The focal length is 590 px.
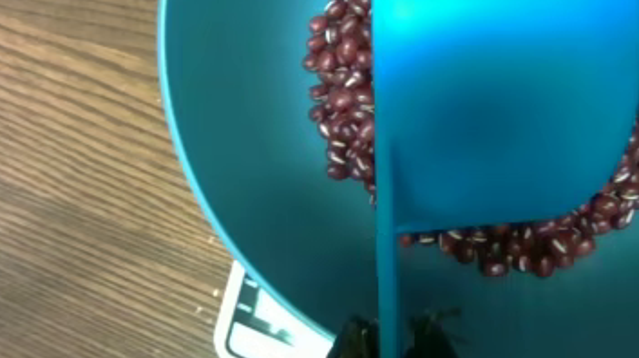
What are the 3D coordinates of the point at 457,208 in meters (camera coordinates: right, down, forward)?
(0.025, 0.005, 0.104)

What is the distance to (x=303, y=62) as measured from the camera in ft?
0.639

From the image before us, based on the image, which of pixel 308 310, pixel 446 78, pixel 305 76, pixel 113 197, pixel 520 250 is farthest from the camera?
pixel 113 197

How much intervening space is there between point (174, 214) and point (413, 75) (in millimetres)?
197

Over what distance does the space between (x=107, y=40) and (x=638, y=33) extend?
0.241 metres

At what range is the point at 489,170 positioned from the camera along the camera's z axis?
0.097m

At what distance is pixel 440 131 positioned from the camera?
3.64 inches

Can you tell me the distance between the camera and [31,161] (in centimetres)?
29.1

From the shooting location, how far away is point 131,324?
0.276 meters

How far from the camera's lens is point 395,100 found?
0.090 m

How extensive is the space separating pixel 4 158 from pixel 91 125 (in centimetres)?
4.8

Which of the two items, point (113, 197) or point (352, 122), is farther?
point (113, 197)

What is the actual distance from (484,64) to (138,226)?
0.707 ft

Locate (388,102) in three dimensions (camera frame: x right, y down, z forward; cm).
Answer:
(1.1, -1.2, 9.0)

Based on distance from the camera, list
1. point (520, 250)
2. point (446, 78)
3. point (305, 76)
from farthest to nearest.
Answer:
point (305, 76) > point (520, 250) > point (446, 78)

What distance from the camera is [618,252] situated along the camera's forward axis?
6.38 inches

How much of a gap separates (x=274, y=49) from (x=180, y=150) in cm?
5.4

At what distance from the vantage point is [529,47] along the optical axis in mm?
88

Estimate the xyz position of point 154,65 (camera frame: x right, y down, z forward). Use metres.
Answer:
(-0.071, -0.050, 0.269)

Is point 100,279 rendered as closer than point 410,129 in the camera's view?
No

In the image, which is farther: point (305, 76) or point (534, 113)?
point (305, 76)

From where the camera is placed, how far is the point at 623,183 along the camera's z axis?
0.159m

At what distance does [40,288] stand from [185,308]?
72 mm
